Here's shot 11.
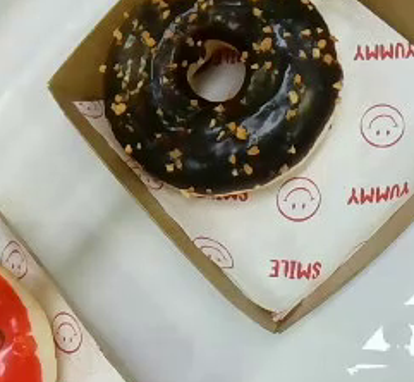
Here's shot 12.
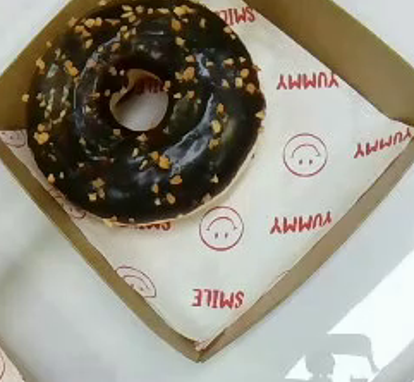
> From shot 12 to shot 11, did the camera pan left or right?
left
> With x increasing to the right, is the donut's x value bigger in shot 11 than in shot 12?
yes
